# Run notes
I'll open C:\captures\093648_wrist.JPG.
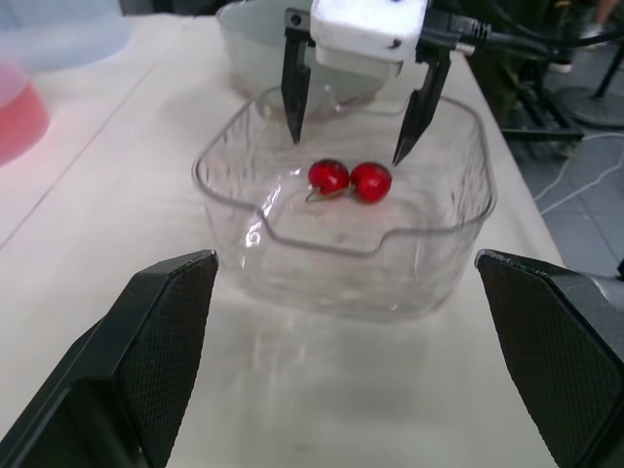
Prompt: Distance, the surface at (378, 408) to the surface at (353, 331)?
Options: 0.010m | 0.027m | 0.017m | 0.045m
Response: 0.045m

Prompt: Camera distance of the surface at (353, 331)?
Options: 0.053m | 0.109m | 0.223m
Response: 0.223m

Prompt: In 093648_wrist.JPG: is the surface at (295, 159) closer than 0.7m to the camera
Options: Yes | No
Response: Yes

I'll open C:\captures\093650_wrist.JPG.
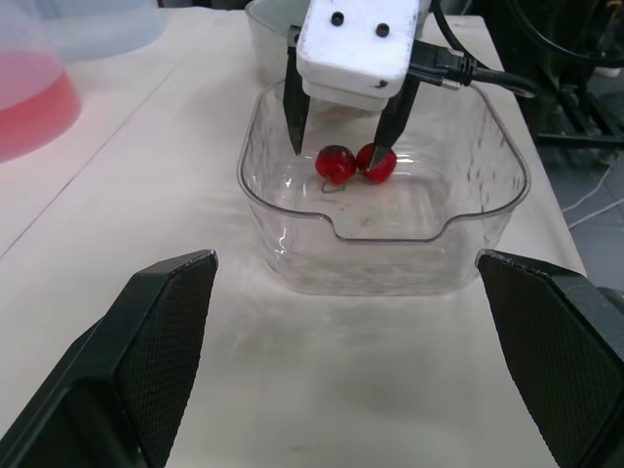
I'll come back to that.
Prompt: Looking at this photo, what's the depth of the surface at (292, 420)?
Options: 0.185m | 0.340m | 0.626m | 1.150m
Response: 0.185m

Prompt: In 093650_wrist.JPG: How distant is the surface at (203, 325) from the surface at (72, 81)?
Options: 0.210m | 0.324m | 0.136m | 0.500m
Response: 0.500m

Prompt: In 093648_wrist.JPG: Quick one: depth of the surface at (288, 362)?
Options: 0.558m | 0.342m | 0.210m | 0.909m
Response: 0.210m

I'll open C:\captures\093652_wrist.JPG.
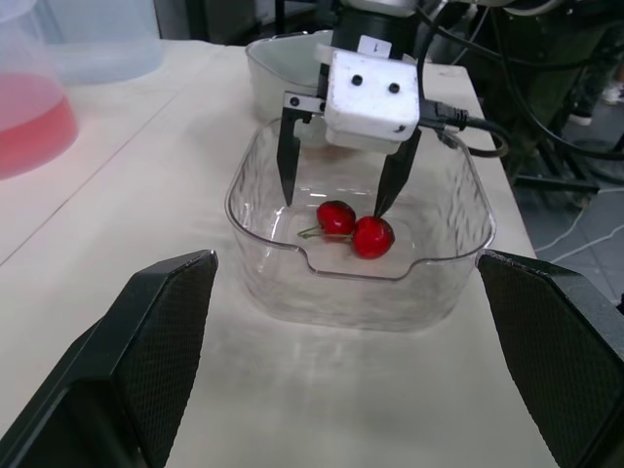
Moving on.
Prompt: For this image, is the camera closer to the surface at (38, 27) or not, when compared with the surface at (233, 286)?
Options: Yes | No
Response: No

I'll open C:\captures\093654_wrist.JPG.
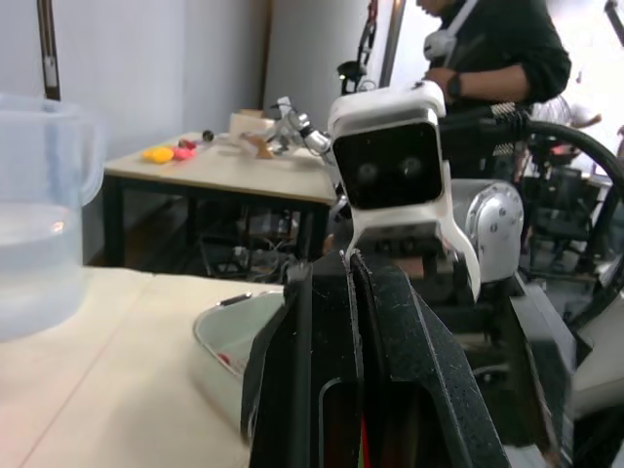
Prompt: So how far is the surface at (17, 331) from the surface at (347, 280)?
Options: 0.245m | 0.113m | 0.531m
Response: 0.531m

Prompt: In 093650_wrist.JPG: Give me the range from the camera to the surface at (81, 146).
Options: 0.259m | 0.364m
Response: 0.364m

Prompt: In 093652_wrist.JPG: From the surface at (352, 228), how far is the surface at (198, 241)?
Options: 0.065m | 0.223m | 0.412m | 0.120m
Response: 0.120m

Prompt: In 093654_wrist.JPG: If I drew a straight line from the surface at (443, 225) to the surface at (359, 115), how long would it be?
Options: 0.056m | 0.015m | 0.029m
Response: 0.056m

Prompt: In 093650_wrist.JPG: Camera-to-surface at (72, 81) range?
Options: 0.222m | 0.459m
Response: 0.459m

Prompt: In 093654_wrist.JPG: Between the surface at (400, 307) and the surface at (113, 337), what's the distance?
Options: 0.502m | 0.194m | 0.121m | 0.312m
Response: 0.502m

